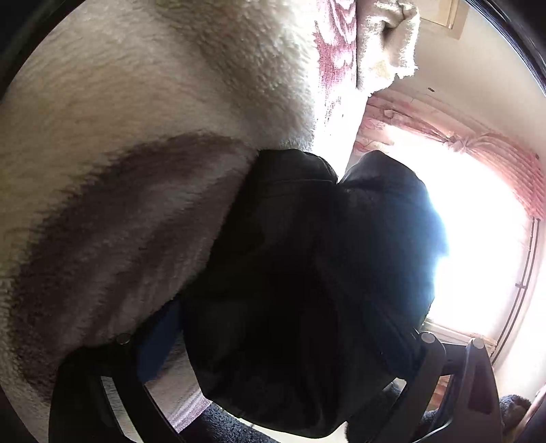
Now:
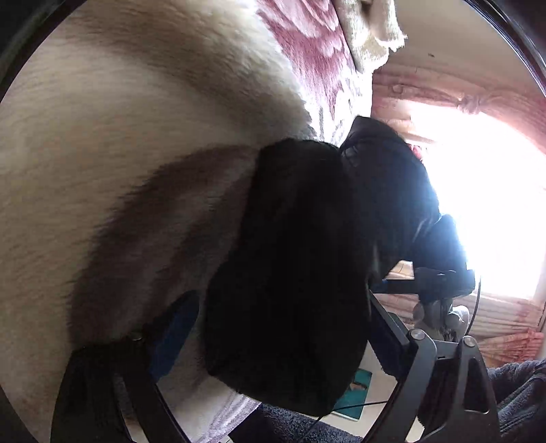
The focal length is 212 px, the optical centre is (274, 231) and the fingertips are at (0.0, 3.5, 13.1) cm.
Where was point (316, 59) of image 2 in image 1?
[327, 67]
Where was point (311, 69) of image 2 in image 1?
[319, 76]
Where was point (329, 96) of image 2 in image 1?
[327, 107]
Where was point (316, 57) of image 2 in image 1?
[327, 65]
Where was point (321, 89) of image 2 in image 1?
[322, 98]
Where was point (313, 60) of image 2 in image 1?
[323, 67]
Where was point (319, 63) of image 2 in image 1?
[328, 72]
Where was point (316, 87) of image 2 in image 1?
[318, 95]
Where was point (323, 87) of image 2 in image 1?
[325, 96]
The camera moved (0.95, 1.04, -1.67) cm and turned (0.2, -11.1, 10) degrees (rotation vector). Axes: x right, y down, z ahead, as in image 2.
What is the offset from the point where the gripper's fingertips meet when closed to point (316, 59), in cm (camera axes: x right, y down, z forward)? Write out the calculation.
In image 1: (327, 67)
Lens distortion: too large to triangulate
Estimated depth: about 18.9 cm
Right of the camera: about 5.1 cm
Down from the camera: about -21.0 cm
Offset = (right, down, depth) - fingertips = (5.1, -21.0, 18.9) - (0.0, 3.5, 13.1) = (5.1, -24.5, 5.8) cm
Would the fingertips close on that exact spot? no
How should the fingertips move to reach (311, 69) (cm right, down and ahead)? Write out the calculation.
In image 1: (319, 76)
Lens distortion: too large to triangulate
Estimated depth: about 18.0 cm
Right of the camera: about 4.1 cm
Down from the camera: about -17.9 cm
Offset = (right, down, depth) - fingertips = (4.1, -17.9, 18.0) - (0.0, 3.5, 13.1) = (4.1, -21.4, 4.9) cm
Would the fingertips close on that exact spot? no
